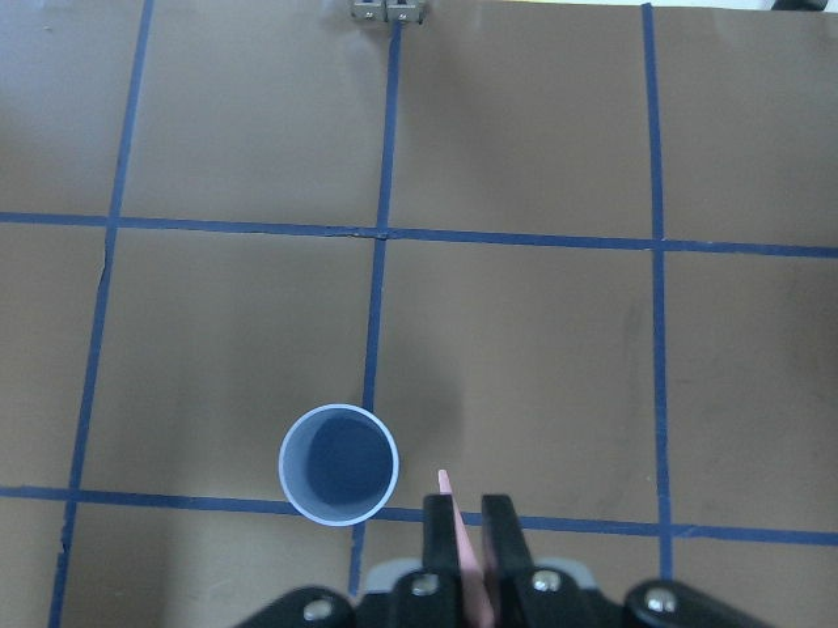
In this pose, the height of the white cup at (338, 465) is 9.6cm.
